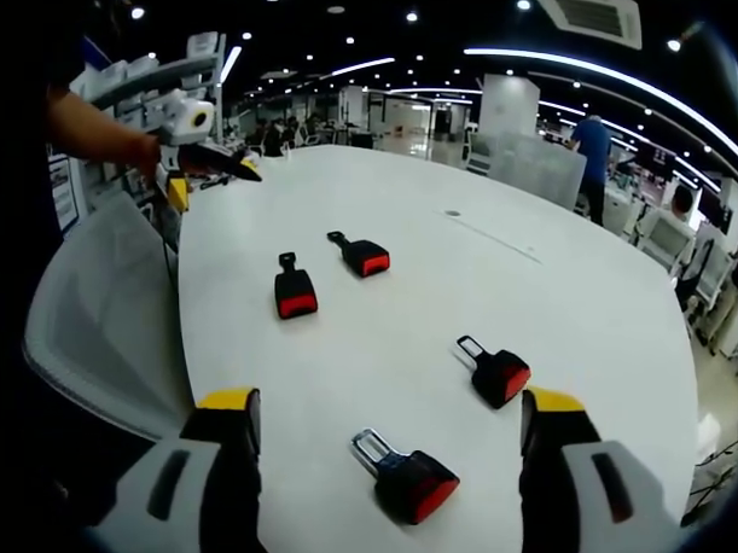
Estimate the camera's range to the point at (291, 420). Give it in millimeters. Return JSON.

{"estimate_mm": 193}

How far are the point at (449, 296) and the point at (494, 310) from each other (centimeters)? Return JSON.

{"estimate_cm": 6.6}

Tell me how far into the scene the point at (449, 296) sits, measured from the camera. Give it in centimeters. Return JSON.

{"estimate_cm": 33.6}

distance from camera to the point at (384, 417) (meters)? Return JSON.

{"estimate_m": 0.200}

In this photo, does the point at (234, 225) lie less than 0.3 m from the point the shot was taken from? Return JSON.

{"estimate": false}

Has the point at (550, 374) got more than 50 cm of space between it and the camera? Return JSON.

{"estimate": false}

